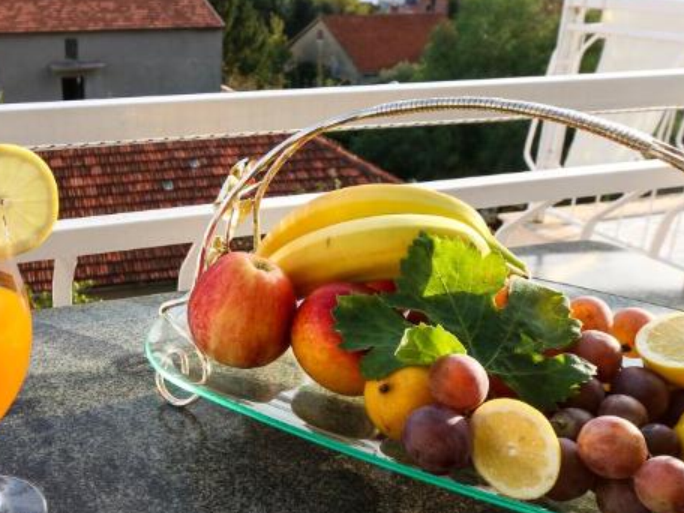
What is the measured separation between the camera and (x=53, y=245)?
1209 millimetres

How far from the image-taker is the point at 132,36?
734 inches

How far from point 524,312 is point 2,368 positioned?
1.34 ft

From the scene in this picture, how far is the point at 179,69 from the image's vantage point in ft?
64.2

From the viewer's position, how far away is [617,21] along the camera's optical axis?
14.7 feet

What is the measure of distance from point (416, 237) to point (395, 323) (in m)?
0.10

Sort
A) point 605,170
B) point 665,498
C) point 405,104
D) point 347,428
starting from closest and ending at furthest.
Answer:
point 665,498 → point 347,428 → point 405,104 → point 605,170

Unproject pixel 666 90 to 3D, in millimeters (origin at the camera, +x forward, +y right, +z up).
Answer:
(1768, 698, 378)

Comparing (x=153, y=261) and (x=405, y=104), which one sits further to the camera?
(x=153, y=261)

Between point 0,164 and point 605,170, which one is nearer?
point 0,164

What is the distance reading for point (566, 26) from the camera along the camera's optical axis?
437cm

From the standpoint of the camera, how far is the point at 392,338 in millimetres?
568

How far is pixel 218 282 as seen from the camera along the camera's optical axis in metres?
0.63

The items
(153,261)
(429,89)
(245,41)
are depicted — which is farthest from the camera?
(245,41)

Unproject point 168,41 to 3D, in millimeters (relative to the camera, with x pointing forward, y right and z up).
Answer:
(19295, -4970, 6221)

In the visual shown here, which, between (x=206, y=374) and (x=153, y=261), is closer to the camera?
(x=206, y=374)

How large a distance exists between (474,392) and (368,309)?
0.10m

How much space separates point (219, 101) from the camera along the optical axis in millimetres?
1307

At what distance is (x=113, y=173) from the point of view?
6958 millimetres

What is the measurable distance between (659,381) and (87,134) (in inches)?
38.0

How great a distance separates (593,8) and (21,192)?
165 inches

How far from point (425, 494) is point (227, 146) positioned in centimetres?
892

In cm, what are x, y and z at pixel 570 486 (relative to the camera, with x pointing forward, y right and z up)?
(53, 15, -15)
